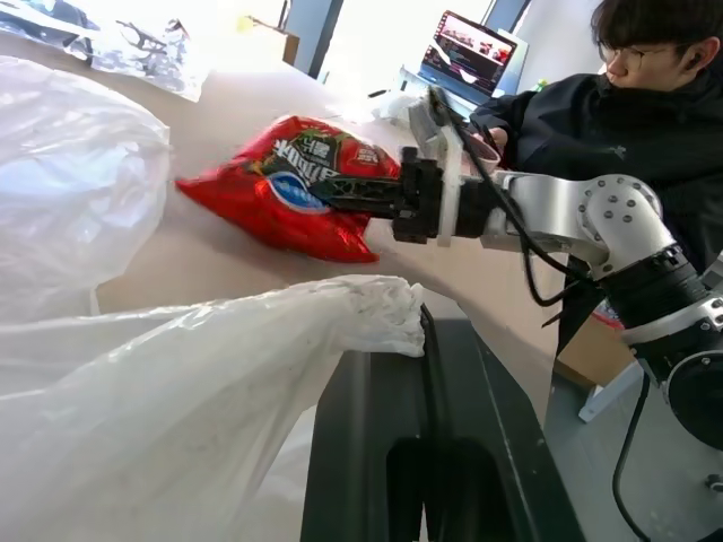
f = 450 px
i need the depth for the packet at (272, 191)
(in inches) 12.0 inches
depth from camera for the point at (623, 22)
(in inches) 32.3 inches
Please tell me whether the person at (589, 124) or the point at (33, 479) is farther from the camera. the person at (589, 124)
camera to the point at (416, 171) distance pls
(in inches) 12.8 inches
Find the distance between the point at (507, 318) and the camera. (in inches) 15.5 inches
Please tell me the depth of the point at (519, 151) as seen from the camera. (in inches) 41.3 inches
